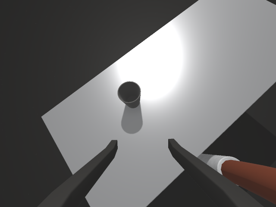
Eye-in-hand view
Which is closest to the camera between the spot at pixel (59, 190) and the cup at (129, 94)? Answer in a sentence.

The spot at pixel (59, 190) is nearer.

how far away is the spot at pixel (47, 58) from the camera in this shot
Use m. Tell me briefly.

Around 1.67 m.

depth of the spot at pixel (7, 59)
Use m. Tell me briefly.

1.73 m or so.

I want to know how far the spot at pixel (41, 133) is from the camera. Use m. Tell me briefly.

1.35 m, roughly.

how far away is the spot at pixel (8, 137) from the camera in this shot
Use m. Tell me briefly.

1.37 m or so.

